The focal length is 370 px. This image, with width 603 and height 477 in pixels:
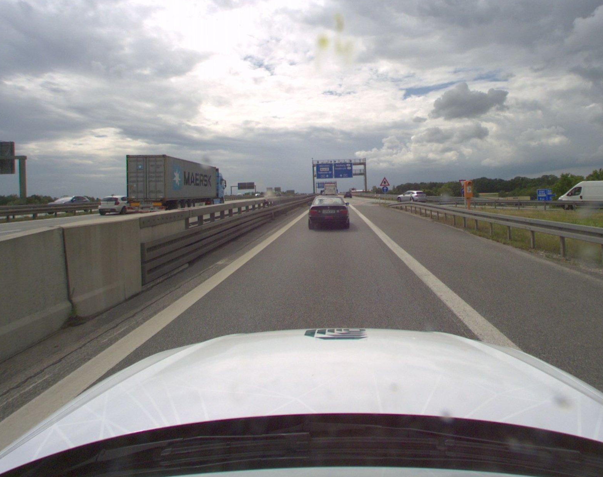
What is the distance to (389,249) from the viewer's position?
372 inches

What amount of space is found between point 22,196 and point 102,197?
31207 mm

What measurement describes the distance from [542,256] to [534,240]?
1.74 meters

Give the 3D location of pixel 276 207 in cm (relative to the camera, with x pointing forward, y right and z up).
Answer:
(2062, -133, 169)

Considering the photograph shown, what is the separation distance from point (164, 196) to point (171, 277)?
18.5 m

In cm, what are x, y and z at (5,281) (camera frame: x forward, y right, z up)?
(392, -283, -38)

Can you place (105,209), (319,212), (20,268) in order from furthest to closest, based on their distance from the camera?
(105,209), (319,212), (20,268)

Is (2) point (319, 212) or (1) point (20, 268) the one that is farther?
(2) point (319, 212)

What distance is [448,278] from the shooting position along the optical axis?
6.29 metres

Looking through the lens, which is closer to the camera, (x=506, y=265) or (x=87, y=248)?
(x=87, y=248)

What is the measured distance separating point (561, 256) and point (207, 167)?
29.5 meters

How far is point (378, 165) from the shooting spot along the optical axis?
42.5m

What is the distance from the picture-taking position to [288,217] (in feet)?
72.3

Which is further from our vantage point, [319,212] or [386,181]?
[386,181]

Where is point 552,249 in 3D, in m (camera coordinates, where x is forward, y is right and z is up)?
(8.86, 6.20, -0.29)

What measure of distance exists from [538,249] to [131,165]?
2177cm

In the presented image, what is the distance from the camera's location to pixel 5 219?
26.4 meters

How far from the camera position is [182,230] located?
7884mm

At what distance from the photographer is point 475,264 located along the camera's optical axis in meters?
7.35

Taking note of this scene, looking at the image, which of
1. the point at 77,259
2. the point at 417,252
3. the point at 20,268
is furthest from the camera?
the point at 417,252

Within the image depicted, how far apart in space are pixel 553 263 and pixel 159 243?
7.48m

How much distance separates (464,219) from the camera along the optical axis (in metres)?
16.9

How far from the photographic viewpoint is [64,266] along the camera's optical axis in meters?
4.65
